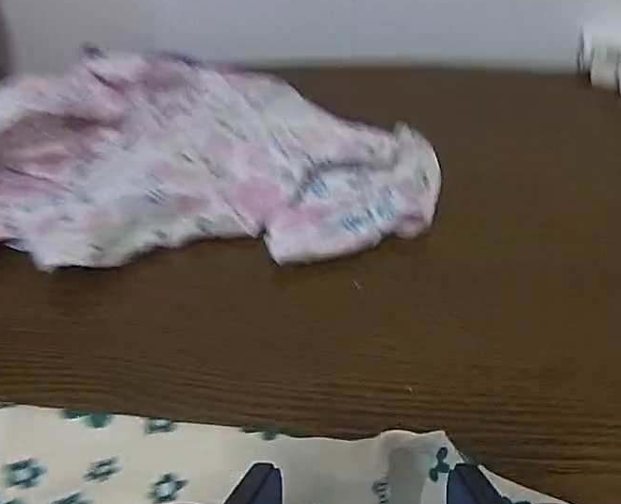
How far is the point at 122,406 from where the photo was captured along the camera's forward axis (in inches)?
11.19

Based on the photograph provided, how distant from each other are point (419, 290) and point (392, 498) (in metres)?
0.118

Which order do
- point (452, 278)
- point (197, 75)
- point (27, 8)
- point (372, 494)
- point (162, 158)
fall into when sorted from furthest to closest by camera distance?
1. point (27, 8)
2. point (197, 75)
3. point (162, 158)
4. point (452, 278)
5. point (372, 494)

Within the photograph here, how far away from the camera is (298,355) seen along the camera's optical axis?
296mm

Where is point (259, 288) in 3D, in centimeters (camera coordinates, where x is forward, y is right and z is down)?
(33.1, -2.4, 1.7)

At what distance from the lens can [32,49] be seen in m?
0.586

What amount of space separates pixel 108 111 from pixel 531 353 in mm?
267

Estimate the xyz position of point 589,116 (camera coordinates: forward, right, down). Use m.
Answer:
(0.427, 0.180, -0.091)

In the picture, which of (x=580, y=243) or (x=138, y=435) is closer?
(x=138, y=435)

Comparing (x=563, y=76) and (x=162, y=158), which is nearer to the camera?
(x=162, y=158)

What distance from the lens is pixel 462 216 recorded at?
1.174 ft

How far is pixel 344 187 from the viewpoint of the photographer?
1.197 ft

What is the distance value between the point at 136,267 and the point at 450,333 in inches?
6.42

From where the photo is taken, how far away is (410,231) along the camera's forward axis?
1.136ft

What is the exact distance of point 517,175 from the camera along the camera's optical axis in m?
0.381

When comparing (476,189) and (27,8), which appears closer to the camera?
(476,189)

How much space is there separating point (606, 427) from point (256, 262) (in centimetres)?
18.2

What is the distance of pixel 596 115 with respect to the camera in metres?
0.426

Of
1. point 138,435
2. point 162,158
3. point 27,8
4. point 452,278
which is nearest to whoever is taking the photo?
point 138,435

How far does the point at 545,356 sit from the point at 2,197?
0.301 meters

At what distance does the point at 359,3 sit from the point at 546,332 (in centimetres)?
31.7

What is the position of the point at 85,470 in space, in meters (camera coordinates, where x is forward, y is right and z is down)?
(0.253, -0.088, 0.083)

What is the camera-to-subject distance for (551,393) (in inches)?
10.36
